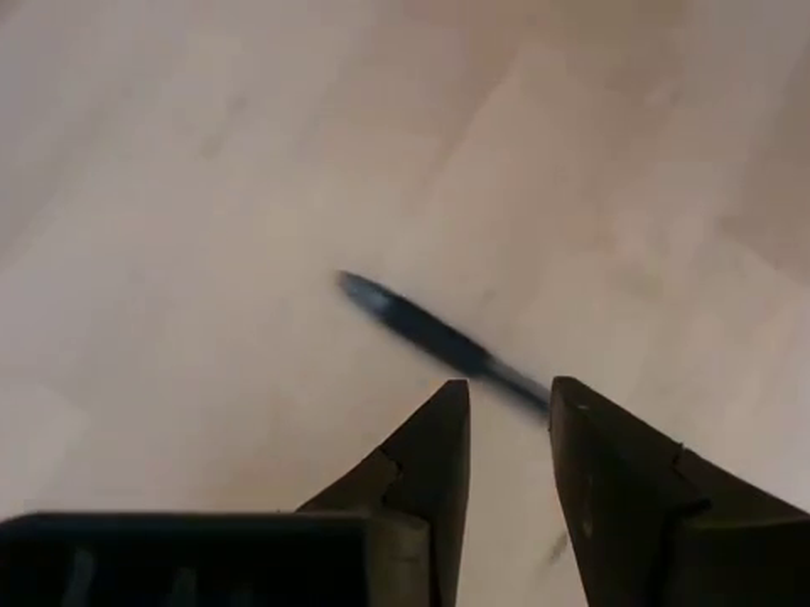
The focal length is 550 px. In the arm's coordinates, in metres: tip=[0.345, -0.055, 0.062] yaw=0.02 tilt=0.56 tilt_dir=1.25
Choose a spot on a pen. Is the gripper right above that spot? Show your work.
Pen: at (439, 343)
Going straight down, the gripper lands at: (435, 405)
Gap right in the image ≈ 0.000 m
Gap up in the image ≈ 0.020 m
Image right, in the arm's axes = (cos(yaw), sin(yaw)) = (cos(0.02), sin(0.02)) = (1.000, 0.020)
Image up, in the arm's axes = (-sin(yaw), cos(yaw)) = (-0.020, 1.000)
Move = gap right × image right + gap up × image up = 0.000 × (1.000, 0.020) + 0.020 × (-0.020, 1.000) = (0.000, 0.020) m
Target = tip + move = (0.345, -0.055) + (0.000, 0.020) = (0.345, -0.035) m
Length of the move = √(0.000² + 0.020²) = 0.02000 m
Lined up (within 0.02 m)? 0.02000 ≥ 0.02, so no
